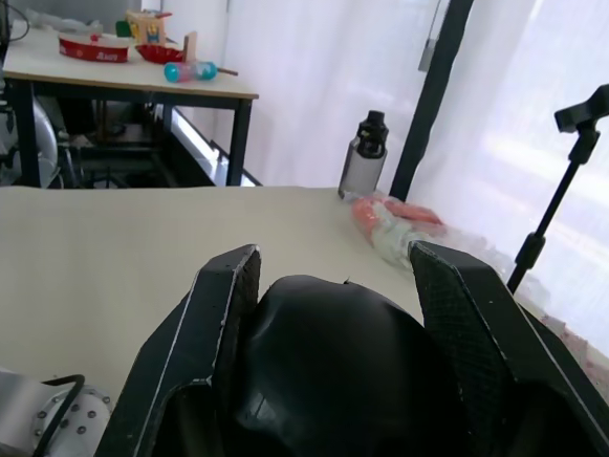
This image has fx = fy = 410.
closer to camera: the point at (x=563, y=55) or the rounded black handle @ (x=342, y=360)?
Answer:
rounded black handle @ (x=342, y=360)
How far is the point at (x=522, y=22) from me, looking through this camera in inches? Just the number.
Answer:
32.7
From where the camera stands, is the point at (x=411, y=175) or the point at (x=596, y=223) closer?
Answer:
point at (x=596, y=223)
